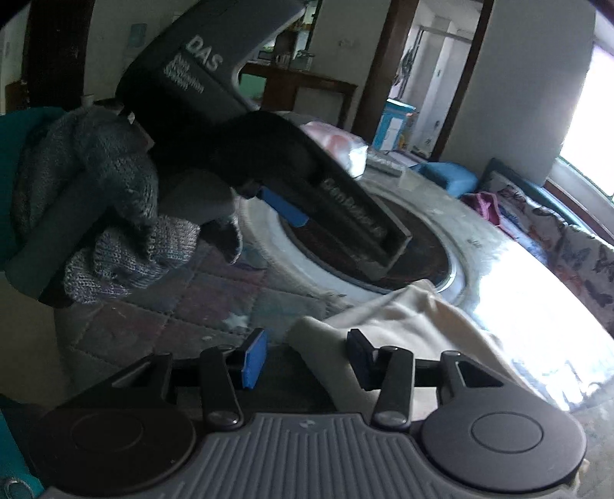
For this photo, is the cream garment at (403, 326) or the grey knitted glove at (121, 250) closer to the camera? The grey knitted glove.
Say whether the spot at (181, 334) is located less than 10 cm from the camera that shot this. No.
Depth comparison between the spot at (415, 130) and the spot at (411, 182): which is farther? The spot at (415, 130).
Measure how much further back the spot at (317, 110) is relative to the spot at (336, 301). 214.1 cm.
